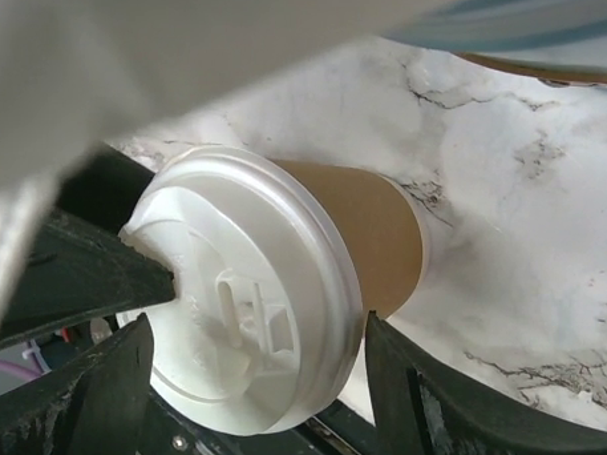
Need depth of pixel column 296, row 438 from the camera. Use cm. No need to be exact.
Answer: 28cm
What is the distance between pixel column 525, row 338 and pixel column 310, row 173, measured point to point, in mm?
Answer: 106mm
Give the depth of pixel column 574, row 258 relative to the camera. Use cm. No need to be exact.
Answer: 18cm
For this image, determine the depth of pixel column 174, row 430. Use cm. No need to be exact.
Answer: 35cm
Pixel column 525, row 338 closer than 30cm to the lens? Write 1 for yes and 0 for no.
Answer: 1
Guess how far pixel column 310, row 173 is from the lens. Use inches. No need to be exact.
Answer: 6in
